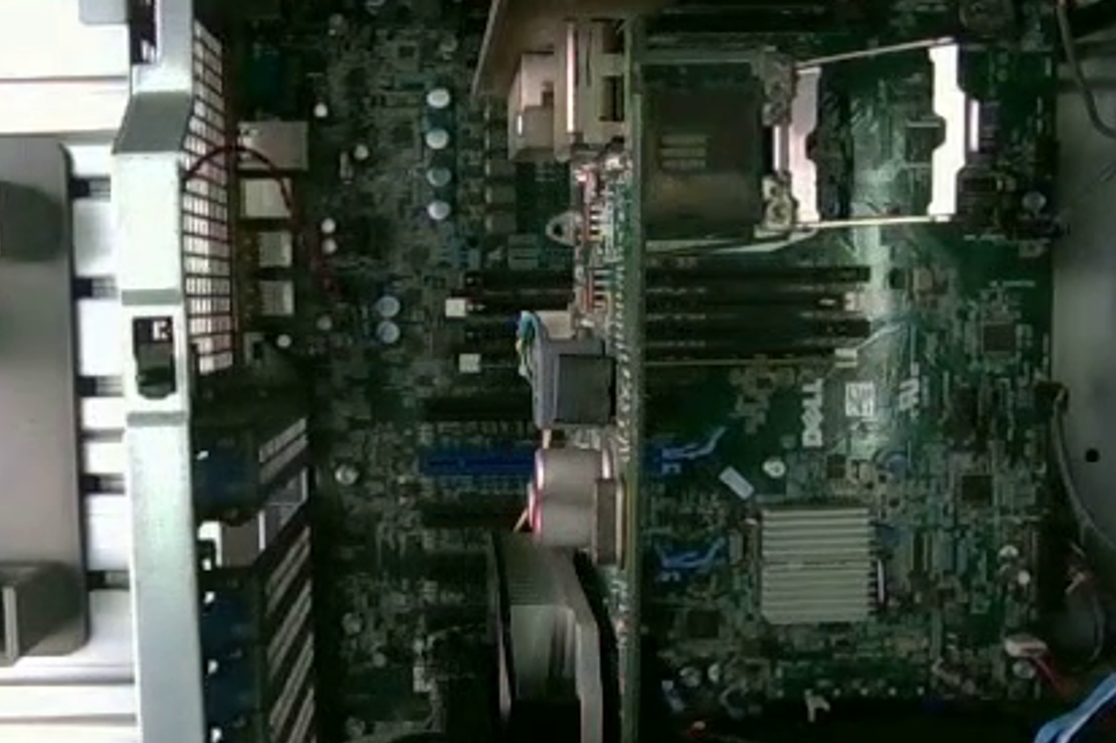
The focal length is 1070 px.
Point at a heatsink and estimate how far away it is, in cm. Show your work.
Pixel: (814, 560)
Edges: (814, 506), (814, 625)
Span in pixels = 625 - 506 = 119 px
Real span ~ 4.6 cm
Depth = focal length * real span / span in pixels = 1070 * 4.6 / 119 = 41.4 cm
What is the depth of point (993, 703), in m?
0.42
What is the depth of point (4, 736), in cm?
43.9
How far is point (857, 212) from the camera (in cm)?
40.3
